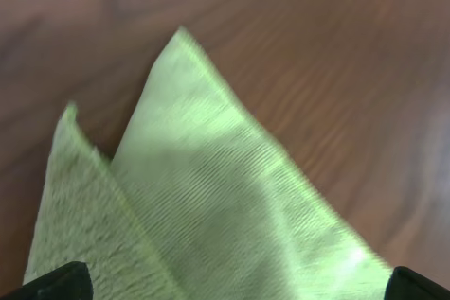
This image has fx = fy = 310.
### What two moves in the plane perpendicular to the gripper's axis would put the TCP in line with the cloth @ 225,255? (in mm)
Move the gripper 5 millimetres to the left and 39 millimetres down.

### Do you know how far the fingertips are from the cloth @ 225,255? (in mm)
I estimate 68 millimetres.

